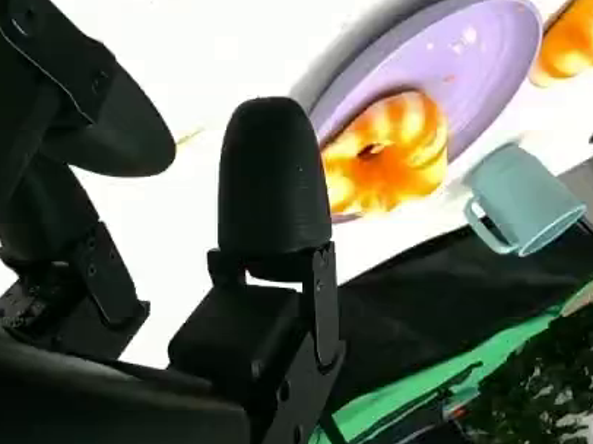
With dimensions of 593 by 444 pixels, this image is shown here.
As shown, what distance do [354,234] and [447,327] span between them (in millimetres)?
569

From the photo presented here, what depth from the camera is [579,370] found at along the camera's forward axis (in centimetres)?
371.8

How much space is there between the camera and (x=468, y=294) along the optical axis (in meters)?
1.099

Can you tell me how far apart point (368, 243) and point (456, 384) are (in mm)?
839

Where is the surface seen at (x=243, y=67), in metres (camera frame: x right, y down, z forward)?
(-0.027, -0.076, 0.291)

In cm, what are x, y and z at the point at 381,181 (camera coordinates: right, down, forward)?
(6.0, -2.8, 41.4)

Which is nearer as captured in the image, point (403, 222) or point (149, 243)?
point (149, 243)

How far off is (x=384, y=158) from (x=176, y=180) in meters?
0.149

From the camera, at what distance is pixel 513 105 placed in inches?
20.59

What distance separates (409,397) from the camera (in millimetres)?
1079

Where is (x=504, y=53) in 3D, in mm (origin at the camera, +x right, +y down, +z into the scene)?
(141, -114, 410)

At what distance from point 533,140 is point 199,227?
1.363ft

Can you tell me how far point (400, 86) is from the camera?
15.19 inches

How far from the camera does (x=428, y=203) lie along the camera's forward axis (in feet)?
1.990

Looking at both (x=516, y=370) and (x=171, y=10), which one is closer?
(x=171, y=10)

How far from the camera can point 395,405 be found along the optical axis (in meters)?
1.034

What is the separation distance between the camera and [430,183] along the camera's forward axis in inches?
16.35

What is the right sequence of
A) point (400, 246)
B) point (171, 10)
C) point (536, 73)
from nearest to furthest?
point (171, 10) < point (536, 73) < point (400, 246)

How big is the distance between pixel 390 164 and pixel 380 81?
61 mm

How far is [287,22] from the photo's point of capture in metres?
0.284

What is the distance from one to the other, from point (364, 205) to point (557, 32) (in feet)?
0.611

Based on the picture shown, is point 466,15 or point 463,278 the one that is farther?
point 463,278

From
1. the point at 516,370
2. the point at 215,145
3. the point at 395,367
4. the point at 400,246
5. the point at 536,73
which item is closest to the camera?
the point at 215,145
